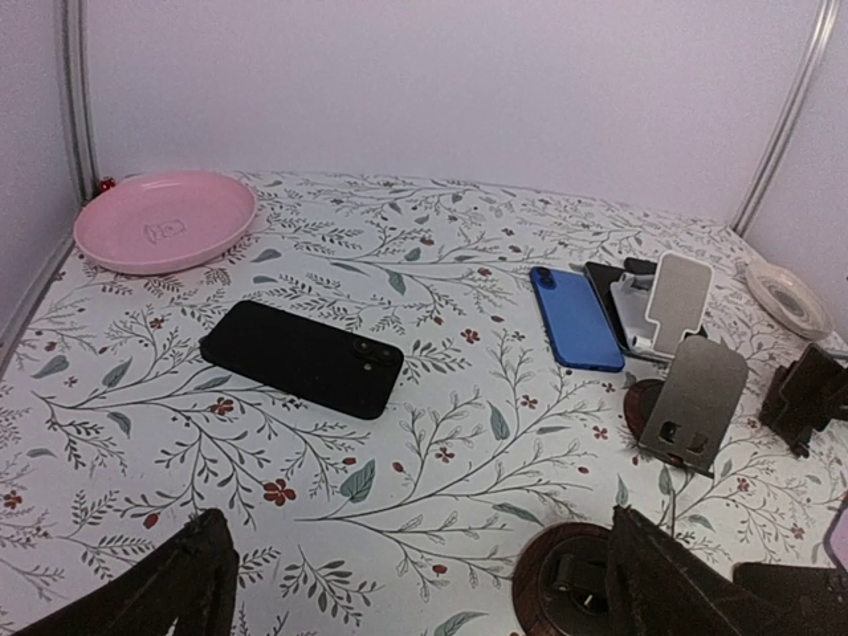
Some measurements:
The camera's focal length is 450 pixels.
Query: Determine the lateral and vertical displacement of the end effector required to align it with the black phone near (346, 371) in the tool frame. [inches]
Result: 2.1 in to the left and 3.5 in down
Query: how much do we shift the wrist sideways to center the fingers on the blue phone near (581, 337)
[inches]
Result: 5.8 in to the right
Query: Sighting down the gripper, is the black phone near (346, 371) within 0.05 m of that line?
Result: no
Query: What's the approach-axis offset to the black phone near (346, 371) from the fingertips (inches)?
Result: 8.2 in
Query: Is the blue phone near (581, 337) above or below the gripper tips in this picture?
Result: above
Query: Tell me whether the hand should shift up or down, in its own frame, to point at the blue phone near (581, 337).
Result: down
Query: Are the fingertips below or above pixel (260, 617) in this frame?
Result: above
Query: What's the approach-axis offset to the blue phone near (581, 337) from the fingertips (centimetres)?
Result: 29.1 cm
